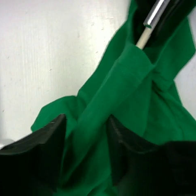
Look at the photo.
<question>Is it the t-shirt near 123,90 or the surface at 26,53 that's farther from the camera? Reply in plain English.</question>
<answer>It's the surface at 26,53.</answer>
<question>Estimate how far from the lens the surface at 38,146 is. Reply in plain English.</question>
<answer>It's 7.6 centimetres away.</answer>
<question>What's the distance to the surface at 146,144 from the camera position? Reply in plain English.</question>
<answer>Around 7.7 centimetres.</answer>
<question>At what distance from the camera does the surface at 91,65 appear? Reply in plain English.</question>
<answer>Depth: 28.5 centimetres.</answer>
<question>Guess how far the surface at 195,50 is from the lens. Reply in plain English.</question>
<answer>Roughly 25.2 centimetres from the viewpoint.</answer>
<question>Please verify whether the lens is less than 60 centimetres from the surface at 93,53. (yes/no)</question>
<answer>Yes.</answer>
